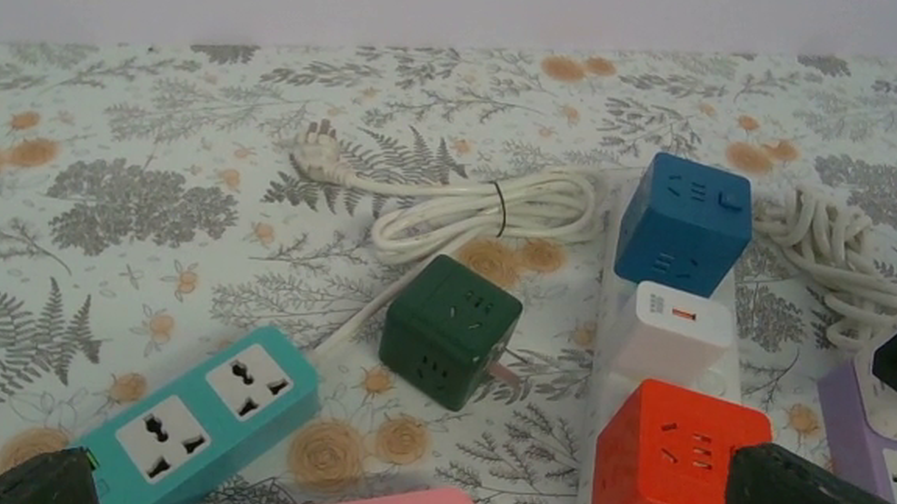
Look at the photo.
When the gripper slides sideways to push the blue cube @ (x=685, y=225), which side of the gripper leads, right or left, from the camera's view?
right
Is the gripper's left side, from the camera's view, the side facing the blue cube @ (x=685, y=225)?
no
